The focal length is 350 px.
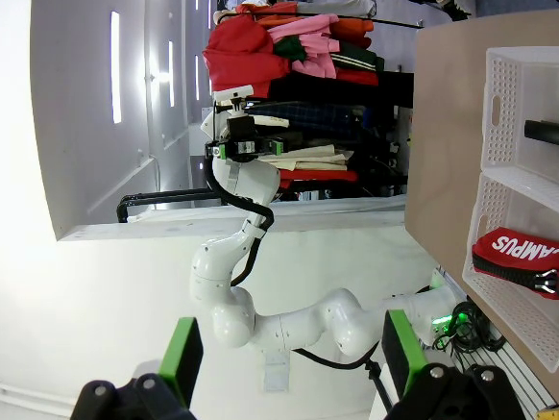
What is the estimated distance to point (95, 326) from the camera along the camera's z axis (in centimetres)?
206.4

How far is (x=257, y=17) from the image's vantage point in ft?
5.575

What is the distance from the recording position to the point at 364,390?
2500mm

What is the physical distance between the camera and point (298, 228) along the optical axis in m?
2.048

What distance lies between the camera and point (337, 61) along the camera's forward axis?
170.7 cm

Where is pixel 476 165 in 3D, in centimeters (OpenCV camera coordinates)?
(41.0, -9.4, 64.3)

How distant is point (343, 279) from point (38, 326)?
223.5 centimetres

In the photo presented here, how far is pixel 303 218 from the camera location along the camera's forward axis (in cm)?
217.8

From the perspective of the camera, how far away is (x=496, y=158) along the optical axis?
1.698 ft

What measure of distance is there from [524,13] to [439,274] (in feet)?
2.827

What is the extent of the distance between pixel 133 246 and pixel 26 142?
0.908 metres

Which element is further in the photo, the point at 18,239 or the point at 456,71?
the point at 18,239

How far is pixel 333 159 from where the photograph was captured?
2.061 metres

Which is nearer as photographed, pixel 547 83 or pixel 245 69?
pixel 547 83

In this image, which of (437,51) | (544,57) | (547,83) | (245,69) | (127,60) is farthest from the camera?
(127,60)

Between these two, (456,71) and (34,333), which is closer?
(456,71)

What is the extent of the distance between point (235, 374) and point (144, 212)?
133.2cm

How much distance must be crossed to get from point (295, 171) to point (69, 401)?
2.660 m

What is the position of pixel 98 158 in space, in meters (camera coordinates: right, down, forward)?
(-1.423, -0.414, 2.472)

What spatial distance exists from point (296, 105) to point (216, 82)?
447mm

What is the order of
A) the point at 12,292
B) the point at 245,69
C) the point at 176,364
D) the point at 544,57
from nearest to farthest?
the point at 176,364, the point at 544,57, the point at 245,69, the point at 12,292

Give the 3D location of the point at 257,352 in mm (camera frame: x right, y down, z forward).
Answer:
(-151, 972, 2252)

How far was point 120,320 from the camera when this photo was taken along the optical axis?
2054 millimetres
